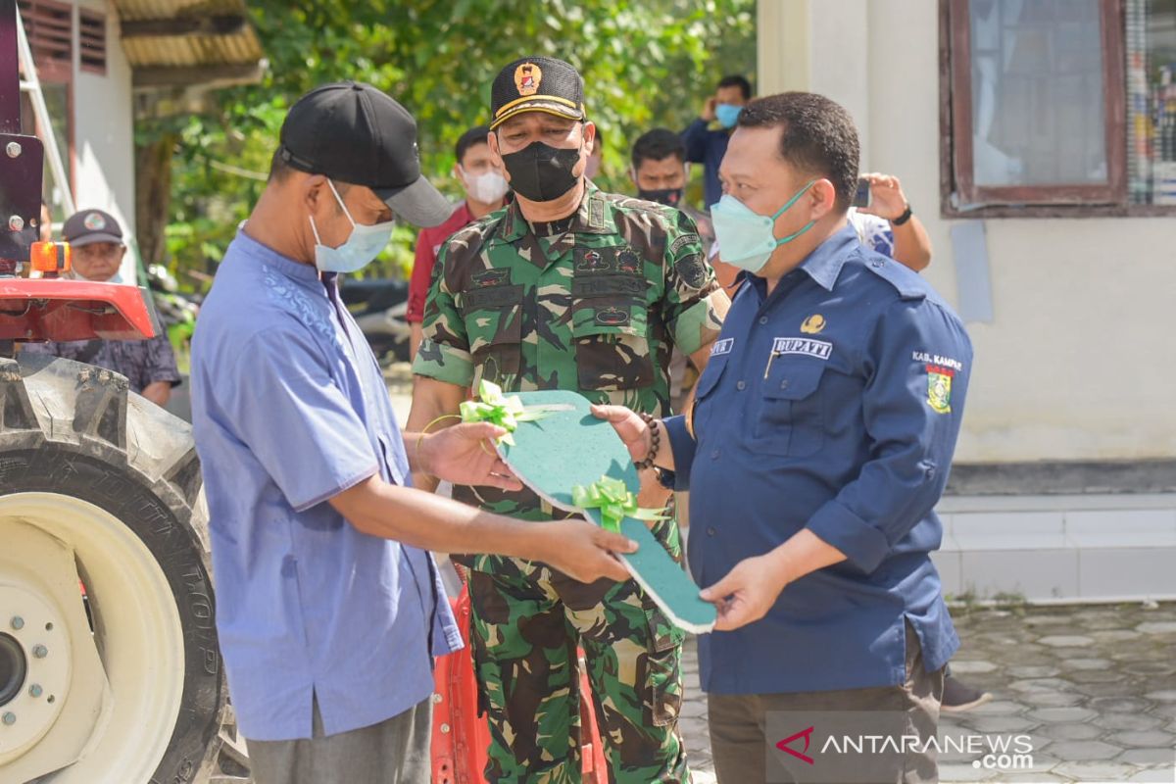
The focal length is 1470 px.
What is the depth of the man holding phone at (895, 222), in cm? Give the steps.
Opposite edges: (865, 174), (916, 271)
Actual span parallel to the image plane ~ 35.7 cm
Span in the image = sqrt((916 - 865)**2 + (271 - 174)**2) = 110 px
Depth = focal length * actual span / span in the image = 1470 * 35.7 / 110 = 477.1 cm
